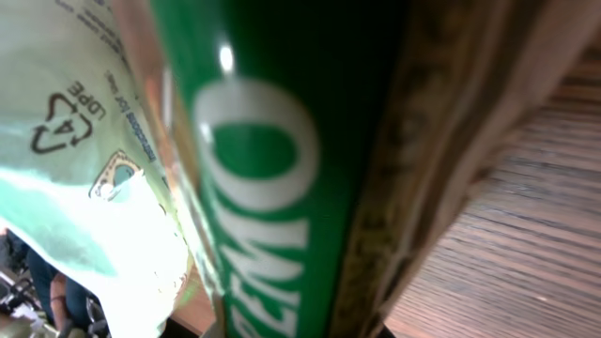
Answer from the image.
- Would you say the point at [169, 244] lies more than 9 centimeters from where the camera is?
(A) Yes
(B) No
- A
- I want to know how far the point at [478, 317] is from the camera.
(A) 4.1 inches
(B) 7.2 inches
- A
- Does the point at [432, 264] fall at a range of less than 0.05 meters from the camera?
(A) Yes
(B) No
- B
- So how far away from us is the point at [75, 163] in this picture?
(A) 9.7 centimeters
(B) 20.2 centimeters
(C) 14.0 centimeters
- A
